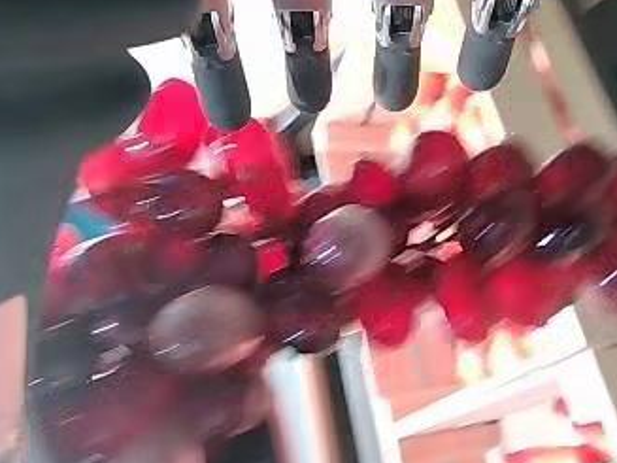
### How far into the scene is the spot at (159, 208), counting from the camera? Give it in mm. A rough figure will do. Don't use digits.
one hundred sixty-two millimetres

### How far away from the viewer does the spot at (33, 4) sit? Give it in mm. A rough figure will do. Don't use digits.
fifty-two millimetres

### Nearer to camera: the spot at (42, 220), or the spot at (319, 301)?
the spot at (42, 220)

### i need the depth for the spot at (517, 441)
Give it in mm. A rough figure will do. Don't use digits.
six hundred fifty-three millimetres

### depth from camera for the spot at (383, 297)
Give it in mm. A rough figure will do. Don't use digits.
one hundred fifty-four millimetres

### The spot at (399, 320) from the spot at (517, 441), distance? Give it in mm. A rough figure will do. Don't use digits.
five hundred eighty-one millimetres

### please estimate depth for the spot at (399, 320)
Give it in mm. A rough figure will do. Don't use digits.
one hundred fifty-seven millimetres

